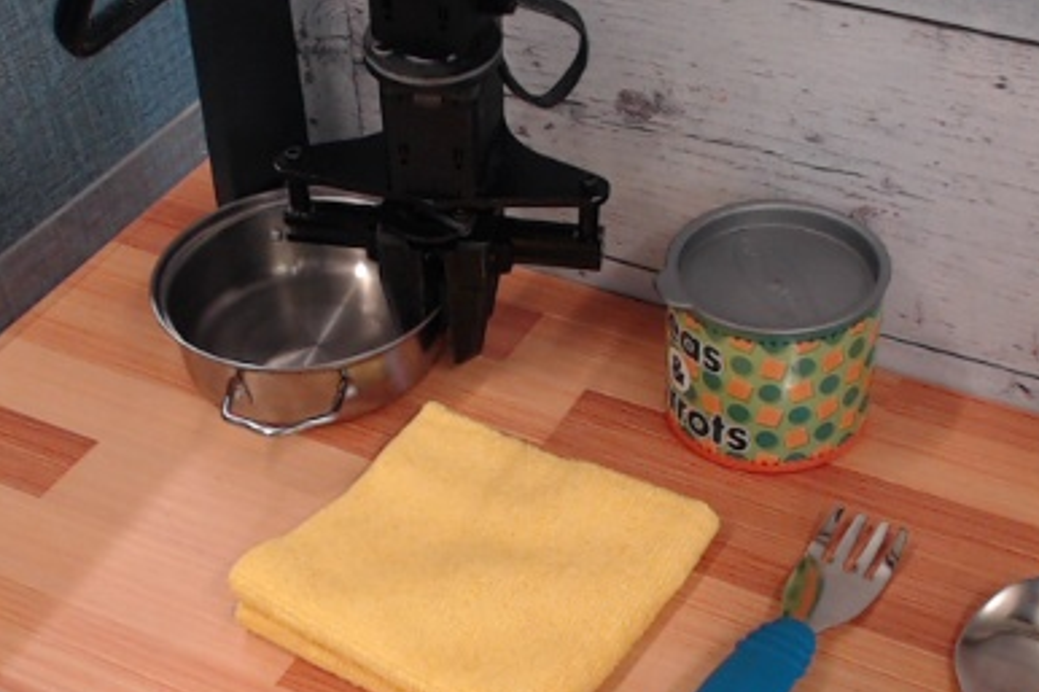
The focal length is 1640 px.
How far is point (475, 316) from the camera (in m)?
0.523
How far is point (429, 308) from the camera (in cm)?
53.9
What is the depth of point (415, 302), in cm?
52.2
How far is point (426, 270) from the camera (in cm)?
52.9
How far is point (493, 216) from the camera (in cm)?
50.3
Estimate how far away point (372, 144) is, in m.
0.508
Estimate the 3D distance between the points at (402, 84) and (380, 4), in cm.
2.2
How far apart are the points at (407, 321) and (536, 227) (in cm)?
5.3
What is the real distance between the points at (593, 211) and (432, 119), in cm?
5.9
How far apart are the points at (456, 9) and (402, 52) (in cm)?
2.3
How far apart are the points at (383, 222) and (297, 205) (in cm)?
2.9
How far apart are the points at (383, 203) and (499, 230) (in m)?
0.037
